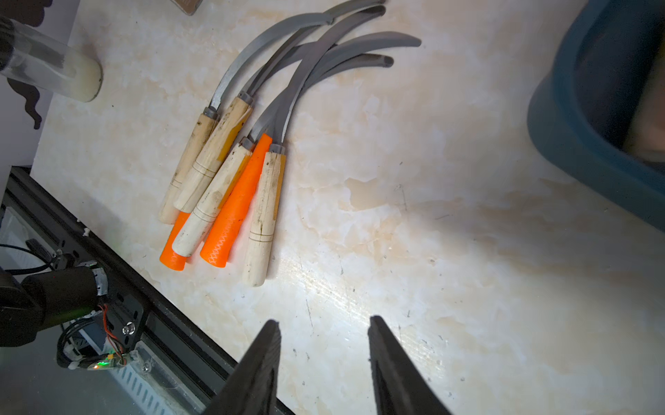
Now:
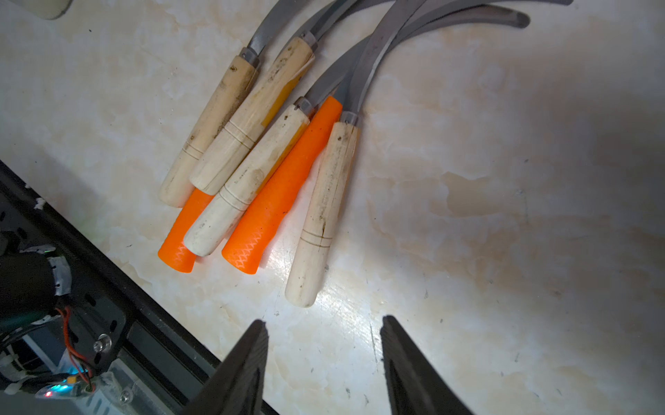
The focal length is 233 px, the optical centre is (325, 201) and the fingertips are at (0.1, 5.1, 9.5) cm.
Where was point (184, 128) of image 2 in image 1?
[174, 167]
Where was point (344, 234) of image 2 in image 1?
[282, 231]
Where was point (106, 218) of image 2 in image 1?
[128, 238]
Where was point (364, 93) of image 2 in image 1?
[285, 128]
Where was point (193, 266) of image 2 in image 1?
[184, 266]
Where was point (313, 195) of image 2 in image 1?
[256, 205]
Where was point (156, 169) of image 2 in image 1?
[158, 198]
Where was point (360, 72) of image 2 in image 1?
[281, 113]
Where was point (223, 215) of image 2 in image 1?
[195, 226]
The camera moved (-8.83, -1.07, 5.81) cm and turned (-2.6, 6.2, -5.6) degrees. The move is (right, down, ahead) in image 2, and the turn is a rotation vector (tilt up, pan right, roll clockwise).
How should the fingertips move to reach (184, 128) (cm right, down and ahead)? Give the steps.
Same point in image 1: (174, 167)
Lens distortion: small
With the camera's turn undone = (174, 167) rotated by (2.6, -6.2, 5.6) degrees = (139, 136)
Disparity in x = 139 - 184 = -45 px
Pixels from centre = 139 - 325 = -186 px
Depth = (focal length × move right - pixels from centre × move ahead) / disparity = (233 × (-8.83) - (-186) × 5.81) / (-45) = (-2057.39 - (-1080.66)) / (-45) = -976.73 / (-45) = 21.7 cm
Right of the camera ≈ -13.1 cm
Down from the camera ≈ -6.4 cm
From the fingertips = (right, down, depth) - fingertips = (-13.1, -6.4, 21.7) - (0.1, 5.1, 9.5) = (-13.2, -11.5, 12.2) cm
Is that point where the fingertips would close? no
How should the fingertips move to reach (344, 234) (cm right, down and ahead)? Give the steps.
Same point in image 1: (282, 231)
Lens distortion: small
With the camera's turn undone = (282, 231) rotated by (2.6, -6.2, 5.6) degrees = (253, 215)
Disparity in x = 253 - 344 = -91 px
Pixels from centre = 253 - 325 = -72 px
Depth = (focal length × move right - pixels from centre × move ahead) / disparity = (233 × (-8.83) - (-72) × 5.81) / (-91) = (-2057.39 - (-418.32)) / (-91) = -1639.07 / (-91) = 18.0 cm
Right of the camera ≈ 1.4 cm
Down from the camera ≈ 2.3 cm
From the fingertips = (right, down, depth) - fingertips = (1.4, 2.3, 18.0) - (0.1, 5.1, 9.5) = (1.3, -2.8, 8.5) cm
Is that point where the fingertips would close? no
